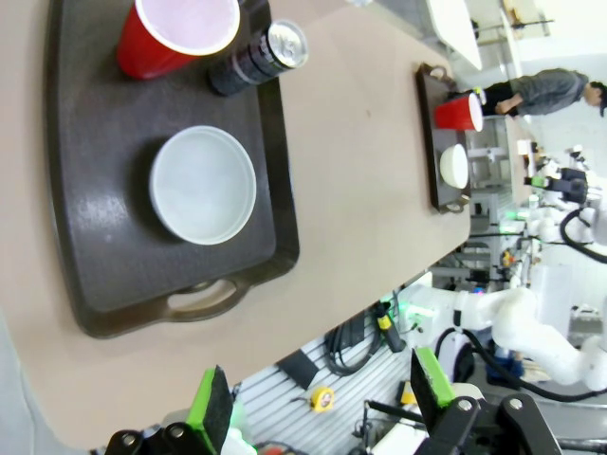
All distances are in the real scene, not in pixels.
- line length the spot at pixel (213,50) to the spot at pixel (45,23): 19 centimetres
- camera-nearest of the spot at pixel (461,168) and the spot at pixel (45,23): the spot at pixel (45,23)
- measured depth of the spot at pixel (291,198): 45 centimetres
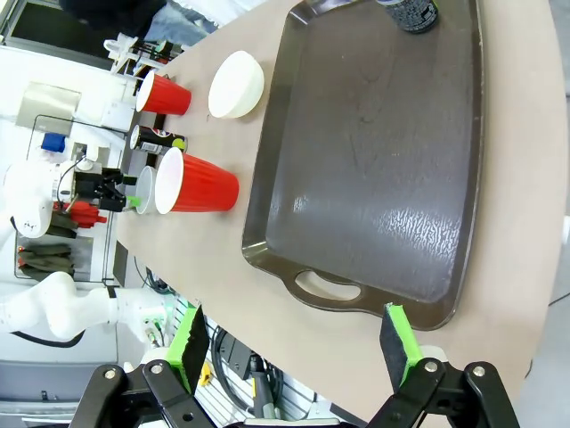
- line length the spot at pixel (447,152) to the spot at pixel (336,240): 15 centimetres
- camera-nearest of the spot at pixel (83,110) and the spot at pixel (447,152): the spot at pixel (447,152)
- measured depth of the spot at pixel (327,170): 37 centimetres
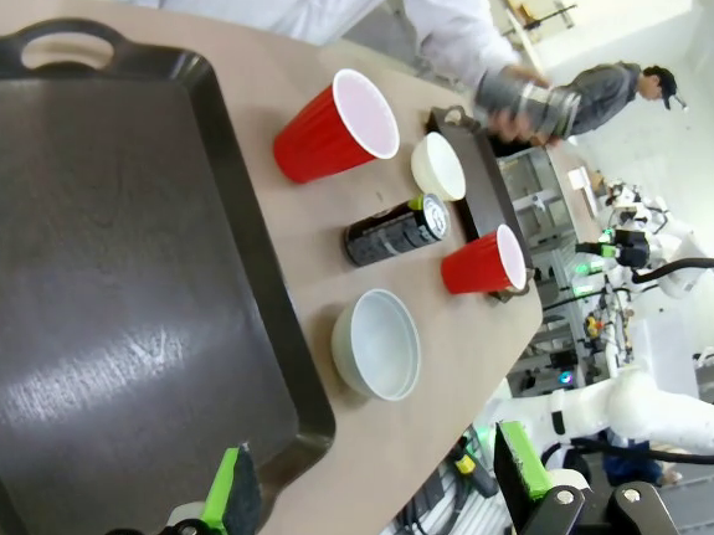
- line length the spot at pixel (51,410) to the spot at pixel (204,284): 17 centimetres
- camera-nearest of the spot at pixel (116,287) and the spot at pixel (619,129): the spot at pixel (116,287)
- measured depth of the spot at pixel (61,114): 29 centimetres
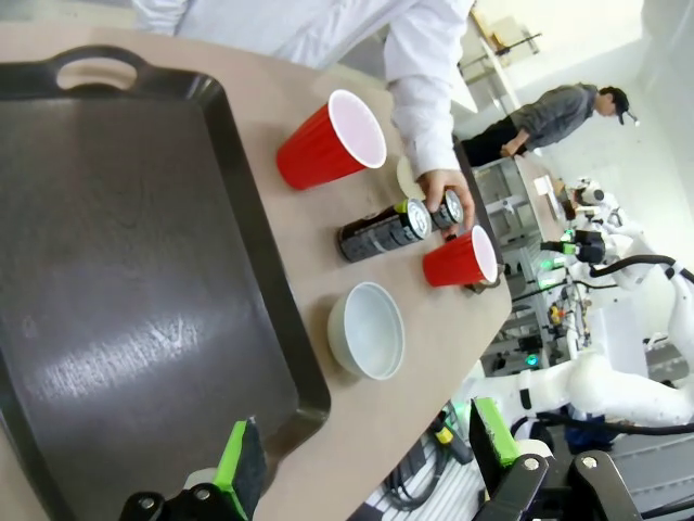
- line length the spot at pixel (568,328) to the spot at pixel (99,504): 188 centimetres
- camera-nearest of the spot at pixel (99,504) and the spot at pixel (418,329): the spot at pixel (99,504)
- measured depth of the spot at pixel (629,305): 154 centimetres
